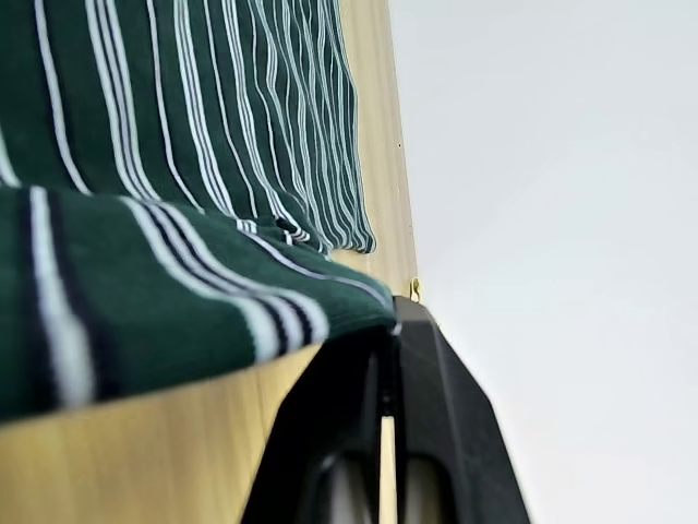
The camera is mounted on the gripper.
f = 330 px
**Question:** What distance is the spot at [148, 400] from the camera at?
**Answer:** 12.6 centimeters

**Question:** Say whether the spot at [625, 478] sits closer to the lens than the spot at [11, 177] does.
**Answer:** nope

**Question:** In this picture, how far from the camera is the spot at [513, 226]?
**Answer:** 63.5 centimeters

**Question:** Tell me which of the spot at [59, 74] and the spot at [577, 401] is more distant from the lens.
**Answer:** the spot at [577, 401]

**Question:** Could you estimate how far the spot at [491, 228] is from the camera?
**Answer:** 64.6 centimeters

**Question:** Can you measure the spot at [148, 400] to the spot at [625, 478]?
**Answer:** 82.1 centimeters

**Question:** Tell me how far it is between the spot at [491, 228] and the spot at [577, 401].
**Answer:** 36.1 centimeters

